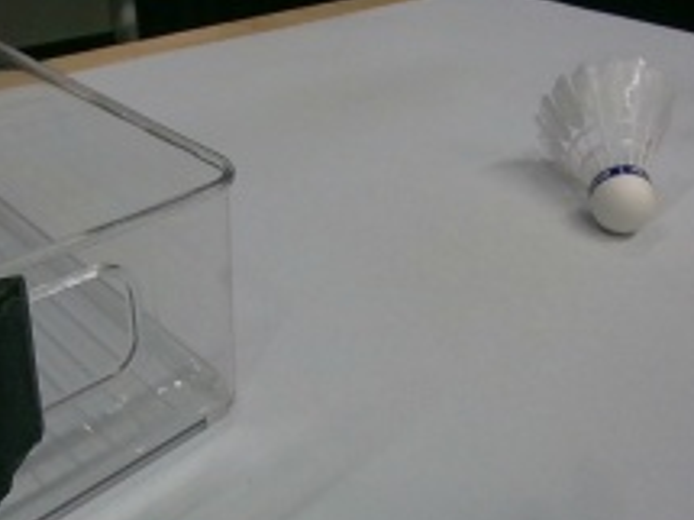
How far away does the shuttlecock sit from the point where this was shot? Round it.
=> 32 centimeters
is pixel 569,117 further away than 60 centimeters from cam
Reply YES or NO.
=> NO
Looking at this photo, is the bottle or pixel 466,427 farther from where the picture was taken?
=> Can't see any bottle
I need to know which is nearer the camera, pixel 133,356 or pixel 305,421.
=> Pixel 133,356
